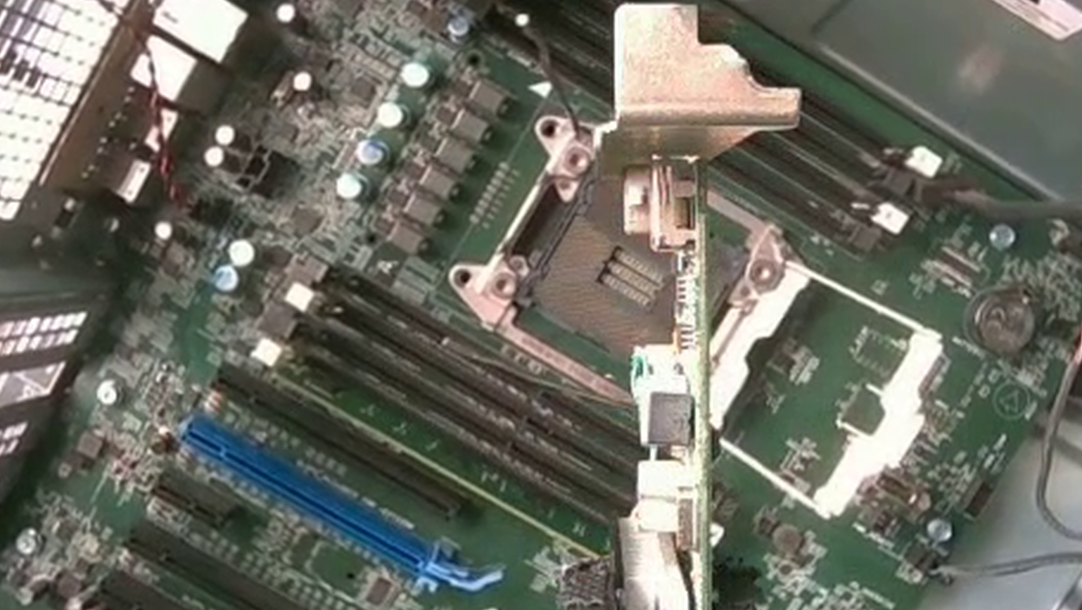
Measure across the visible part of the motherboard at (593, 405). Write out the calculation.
True span: about 29.1 cm
Edge pixels: (141, 207), (945, 559)
Apparent span = sqrt((945 - 141)^2 + (559 - 207)^2) = 878 px
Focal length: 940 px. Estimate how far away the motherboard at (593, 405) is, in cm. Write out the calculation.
Distance from the camera = focal length * true span / apparent span = 940 * 29.1 / 878 = 31.2 cm
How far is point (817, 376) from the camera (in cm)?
31.2
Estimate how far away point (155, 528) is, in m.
0.311
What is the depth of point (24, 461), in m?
0.310
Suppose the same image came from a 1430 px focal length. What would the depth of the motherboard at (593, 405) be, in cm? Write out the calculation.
Distance from the camera = focal length * true span / apparent span = 1430 * 29.1 / 878 = 47.4 cm
